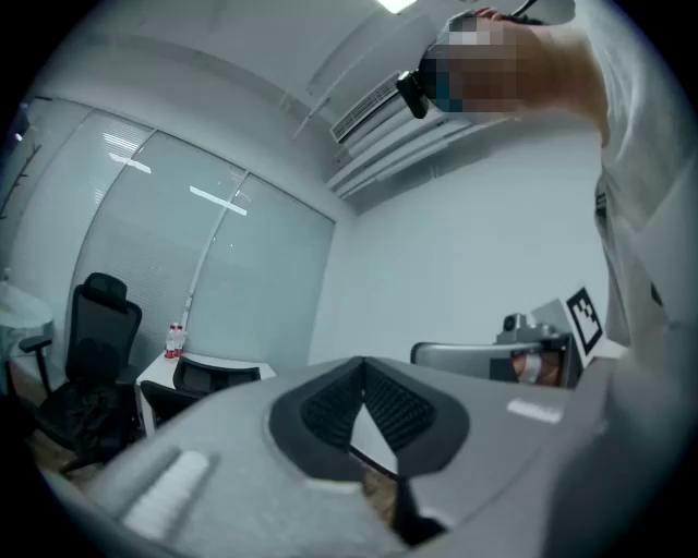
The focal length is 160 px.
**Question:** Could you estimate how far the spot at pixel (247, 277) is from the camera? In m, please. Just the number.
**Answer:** 1.065

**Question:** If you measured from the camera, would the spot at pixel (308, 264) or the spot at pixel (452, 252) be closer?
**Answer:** spot at pixel (452, 252)

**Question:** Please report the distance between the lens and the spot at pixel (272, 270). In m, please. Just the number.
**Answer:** 1.188

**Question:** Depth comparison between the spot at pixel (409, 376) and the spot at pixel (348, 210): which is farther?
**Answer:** spot at pixel (348, 210)

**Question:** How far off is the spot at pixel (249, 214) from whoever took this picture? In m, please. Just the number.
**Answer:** 1.072

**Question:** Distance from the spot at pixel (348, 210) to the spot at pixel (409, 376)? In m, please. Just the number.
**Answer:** 1.860

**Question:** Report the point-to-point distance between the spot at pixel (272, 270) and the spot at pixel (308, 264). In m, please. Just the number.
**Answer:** 0.318

